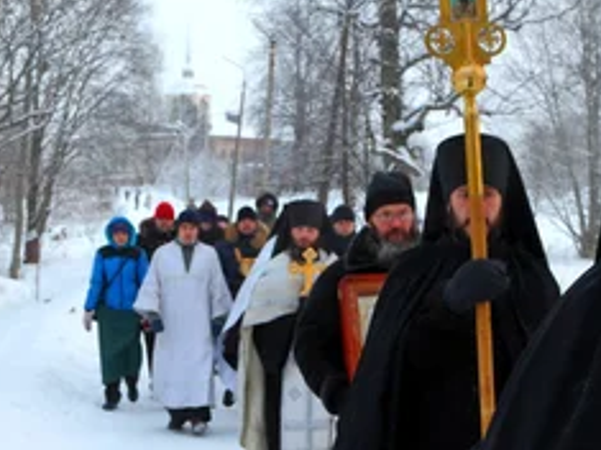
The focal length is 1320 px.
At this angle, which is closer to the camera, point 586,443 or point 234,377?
point 586,443

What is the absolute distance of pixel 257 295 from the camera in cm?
899

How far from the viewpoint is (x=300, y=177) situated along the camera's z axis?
27.6 meters

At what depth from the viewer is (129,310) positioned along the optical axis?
13265 millimetres

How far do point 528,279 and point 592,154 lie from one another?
27.3 meters

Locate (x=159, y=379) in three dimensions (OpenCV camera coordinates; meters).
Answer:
(-1.29, 1.41, 12.11)

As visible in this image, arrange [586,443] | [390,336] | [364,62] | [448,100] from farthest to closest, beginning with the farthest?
[364,62] → [448,100] → [390,336] → [586,443]

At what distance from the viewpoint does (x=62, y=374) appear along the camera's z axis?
15540 millimetres

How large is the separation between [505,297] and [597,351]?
6.51 feet

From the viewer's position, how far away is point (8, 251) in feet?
163

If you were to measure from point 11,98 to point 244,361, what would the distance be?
1519 cm

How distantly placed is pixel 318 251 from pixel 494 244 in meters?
4.99

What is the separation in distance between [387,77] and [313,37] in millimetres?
4193

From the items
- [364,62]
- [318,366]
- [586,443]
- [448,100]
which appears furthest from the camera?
[364,62]

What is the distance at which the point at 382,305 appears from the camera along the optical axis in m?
4.46

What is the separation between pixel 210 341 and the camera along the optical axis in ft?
39.3

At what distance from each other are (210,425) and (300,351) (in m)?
6.95

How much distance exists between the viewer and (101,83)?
35.4 m

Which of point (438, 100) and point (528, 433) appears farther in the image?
point (438, 100)

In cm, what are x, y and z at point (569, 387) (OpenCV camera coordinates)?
(49, 30, 242)

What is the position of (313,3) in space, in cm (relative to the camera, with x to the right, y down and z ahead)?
(22, -376, 2227)

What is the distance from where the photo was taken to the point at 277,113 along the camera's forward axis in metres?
36.2

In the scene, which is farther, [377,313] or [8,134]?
[8,134]
